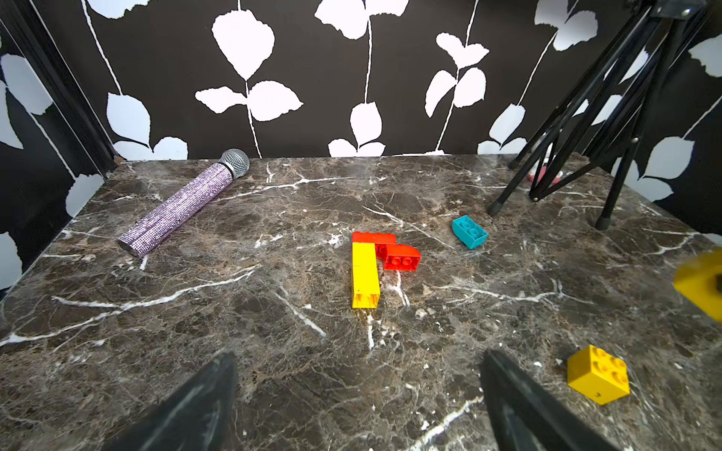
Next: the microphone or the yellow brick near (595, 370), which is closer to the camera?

The yellow brick

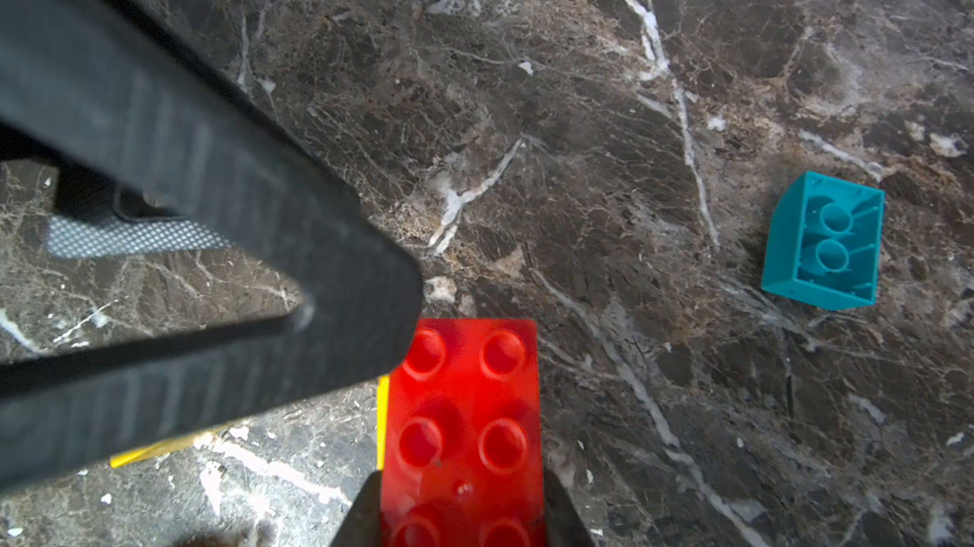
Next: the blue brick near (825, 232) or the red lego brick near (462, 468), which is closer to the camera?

The red lego brick

